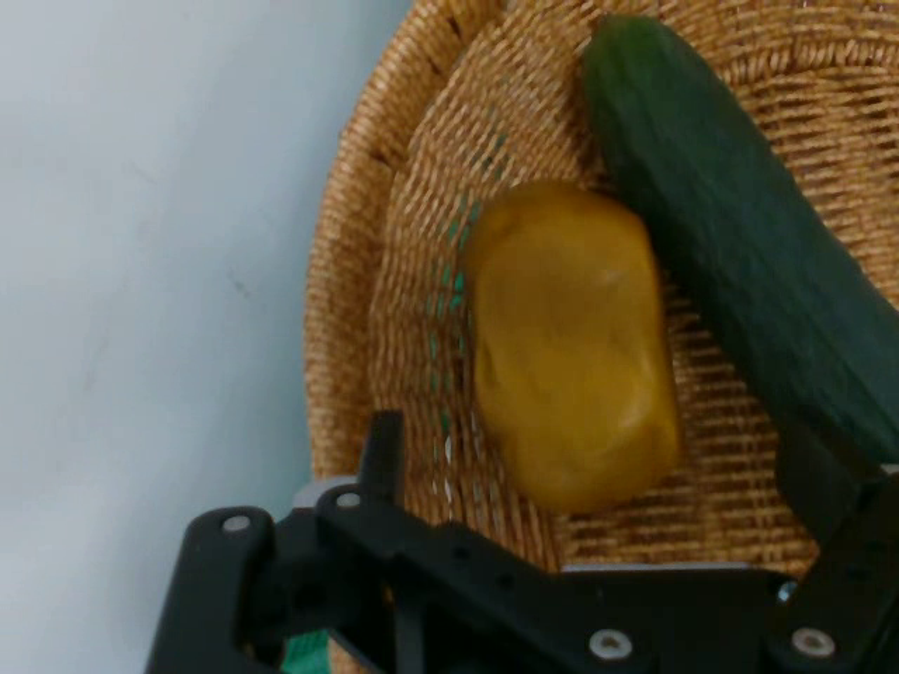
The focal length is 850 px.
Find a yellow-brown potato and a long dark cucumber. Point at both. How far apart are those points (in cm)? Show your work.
Yellow-brown potato: pixel (573, 346), depth ≈ 21.0 cm
Long dark cucumber: pixel (743, 225), depth ≈ 20.9 cm
Offset across the image ≈ 5.1 cm
Depth offset = 21.0 − 20.9 = 0.1 cm
Total distance = √(offset across the image² + depth offset²) = √(5.1² + 0.1²) = 5.1 cm
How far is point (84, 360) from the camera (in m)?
0.318
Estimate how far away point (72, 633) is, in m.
0.298
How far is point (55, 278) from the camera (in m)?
0.328
